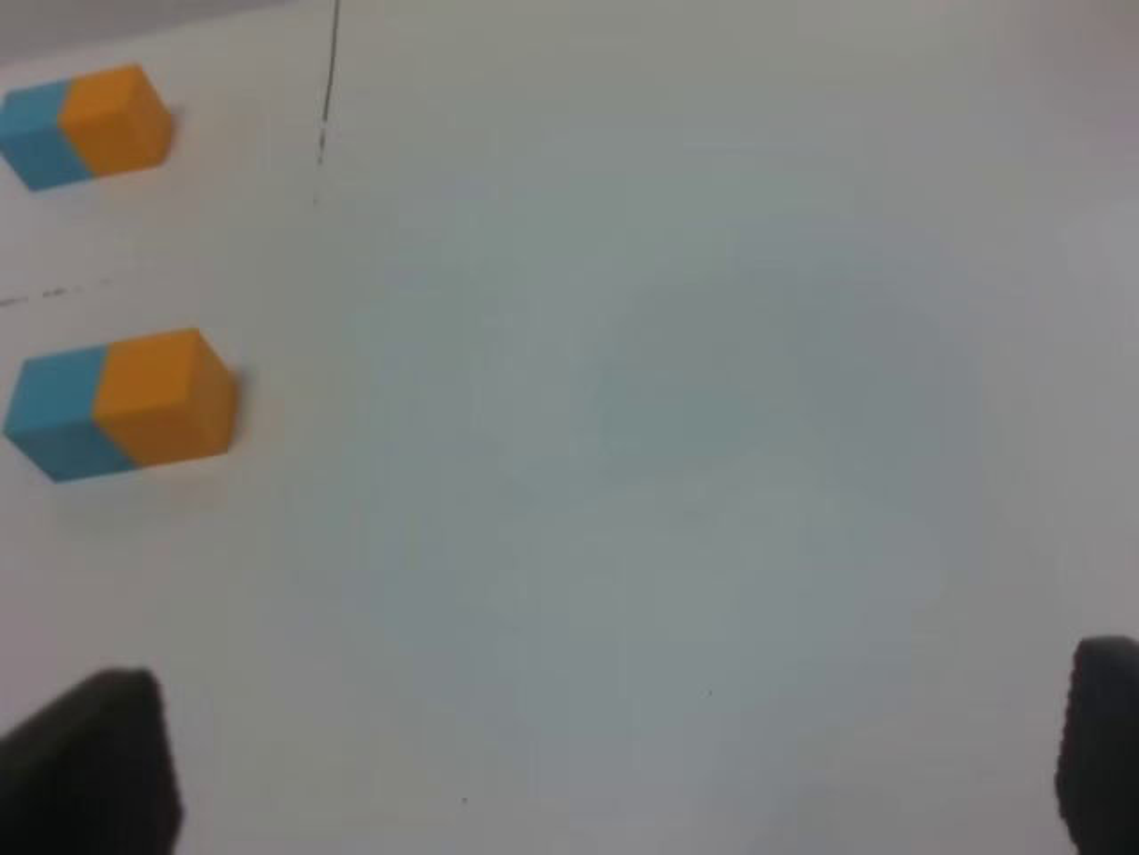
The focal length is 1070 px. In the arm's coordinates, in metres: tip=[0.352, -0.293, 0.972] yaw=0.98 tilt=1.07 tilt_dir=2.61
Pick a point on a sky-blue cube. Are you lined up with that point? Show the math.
Sky-blue cube: at (48, 423)
Going straight down, the gripper lands: below the image
Gap right in the image ≈ -0.204 m
Gap up in the image ≈ 0.191 m
Image right, in the arm's axes = (cos(yaw), sin(yaw)) = (cos(0.98), sin(0.98)) = (0.557, 0.830)
Image up, in the arm's axes = (-sin(yaw), cos(yaw)) = (-0.830, 0.557)
Move = gap right × image right + gap up × image up = -0.204 × (0.557, 0.830) + 0.191 × (-0.830, 0.557) = (-0.272, -0.063) m
Target = tip + move = (0.352, -0.293) + (-0.272, -0.063) = (0.080, -0.356) m
Length of the move = √((-0.272)² + (-0.063)²) = 0.279 m
Lined up (within 0.02 m)? 0.279 ≥ 0.02, so no
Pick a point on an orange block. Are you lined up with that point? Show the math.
Orange block: at (168, 392)
Going straight down, the gripper lands: below the image
Gap right in the image ≈ -0.161 m
Gap up in the image ≈ 0.198 m
Image right, in the arm's axes = (cos(yaw), sin(yaw)) = (cos(0.98), sin(0.98)) = (0.557, 0.830)
Image up, in the arm's axes = (-sin(yaw), cos(yaw)) = (-0.830, 0.557)
Move = gap right × image right + gap up × image up = -0.161 × (0.557, 0.830) + 0.198 × (-0.830, 0.557) = (-0.254, -0.023) m
Target = tip + move = (0.352, -0.293) + (-0.254, -0.023) = (0.098, -0.316) m
Length of the move = √((-0.254)² + (-0.023)²) = 0.255 m
Lined up (within 0.02 m)? 0.255 ≥ 0.02, so no
